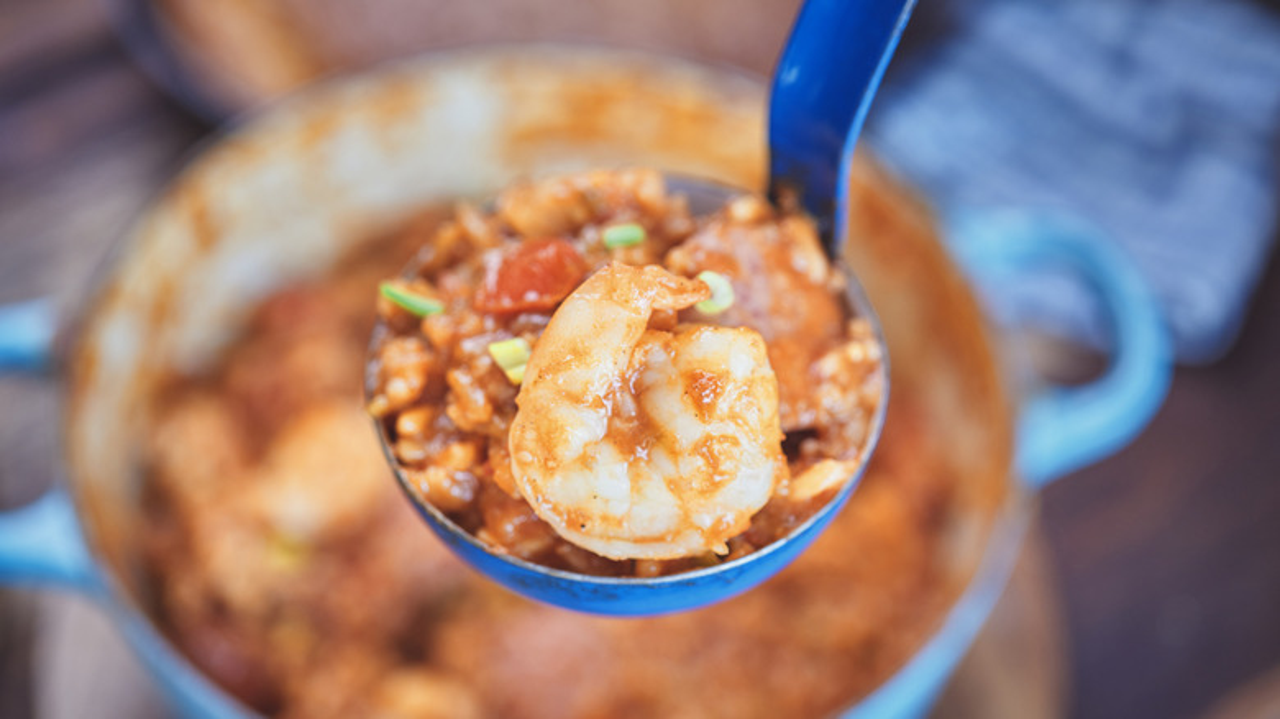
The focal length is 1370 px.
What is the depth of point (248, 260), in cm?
43.7
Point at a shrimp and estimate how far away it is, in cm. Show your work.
Position in the image: (644, 421)
Opposite edges: (598, 273), (690, 555)
Span in pixels = √((690 - 598)² + (555 - 273)²) = 297 px
Physical span ≈ 4.9 cm
Depth = focal length × physical span / span in pixels = 1370 × 4.9 / 297 = 22.6 cm
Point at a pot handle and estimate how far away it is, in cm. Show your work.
Position in the image: (1129, 315)
Opposite edges: (1028, 210), (1116, 450)
Span in pixels = √((1116 - 1028)² + (450 - 210)²) = 256 px
Physical span ≈ 6.9 cm
Depth = focal length × physical span / span in pixels = 1370 × 6.9 / 256 = 36.9 cm
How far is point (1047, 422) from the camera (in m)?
0.360
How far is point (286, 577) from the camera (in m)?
0.396
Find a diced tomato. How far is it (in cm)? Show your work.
Position in the image: (530, 278)
Opposite edges: (475, 301), (581, 256)
Span in pixels = √((581 - 475)² + (301 - 256)²) = 115 px
Physical span ≈ 2.1 cm
Depth = focal length × physical span / span in pixels = 1370 × 2.1 / 115 = 25.0 cm
